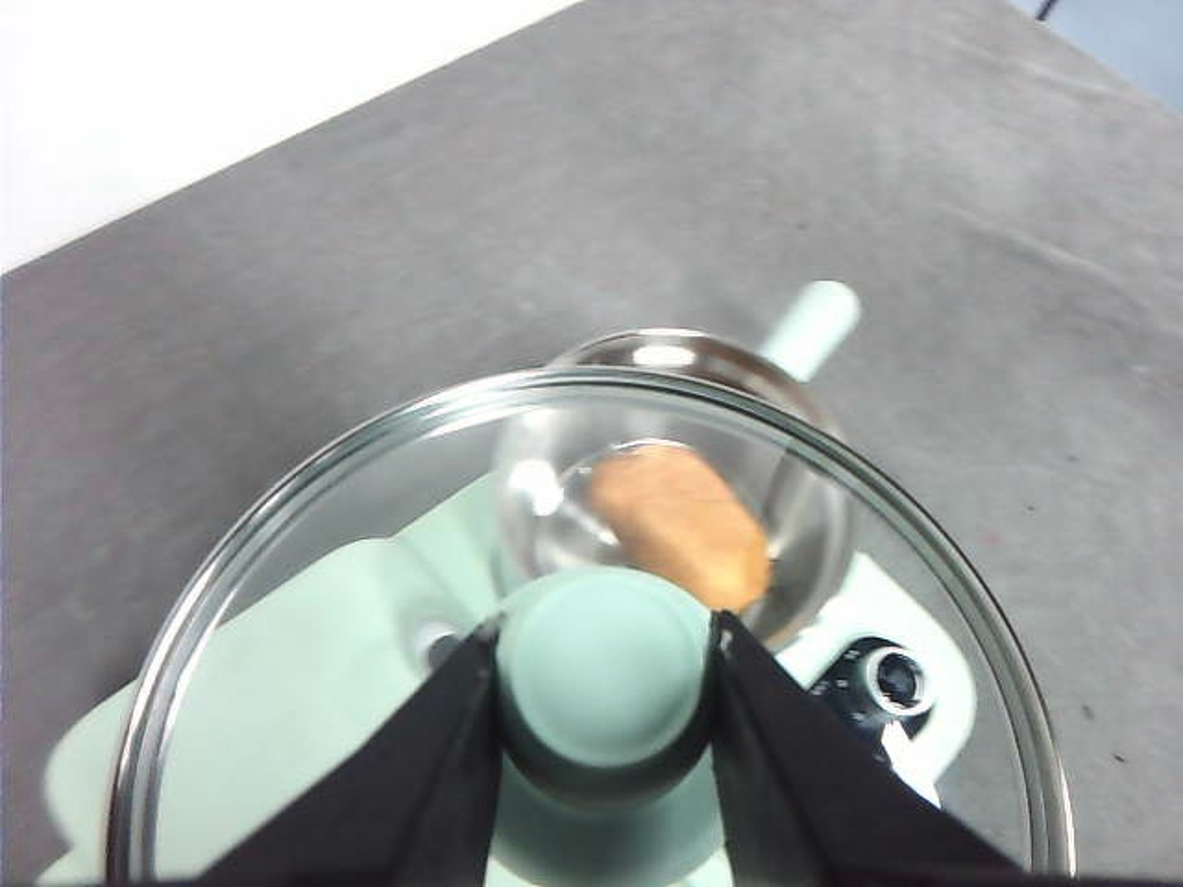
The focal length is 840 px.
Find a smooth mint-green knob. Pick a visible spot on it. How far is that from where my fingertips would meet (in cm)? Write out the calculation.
Where the fingertips would meet: pixel (612, 645), depth ≈ 12.3 cm
Smooth mint-green knob: pixel (601, 647), depth ≈ 10.7 cm
Ahead = object depth - fingertip depth = 10.7 - 12.3 = -1.6 cm
Right of the fingertips ≈ -0.1 cm
Down from the fingertips ≈ -0.4 cm
Distance = √(ahead² + right² + down²) = √((-1.6)² + (-0.1)² + (-0.4)²) = 1.7 cm
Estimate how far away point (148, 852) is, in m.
0.137
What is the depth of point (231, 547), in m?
0.153
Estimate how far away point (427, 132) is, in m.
0.616
